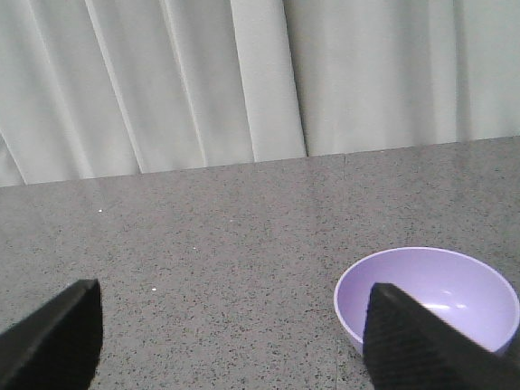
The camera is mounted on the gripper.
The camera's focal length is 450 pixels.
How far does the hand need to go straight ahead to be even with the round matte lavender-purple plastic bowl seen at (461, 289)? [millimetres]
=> 238 mm
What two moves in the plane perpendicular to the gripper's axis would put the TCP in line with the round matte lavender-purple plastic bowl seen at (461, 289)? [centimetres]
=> 20.1 cm right; 14.4 cm down
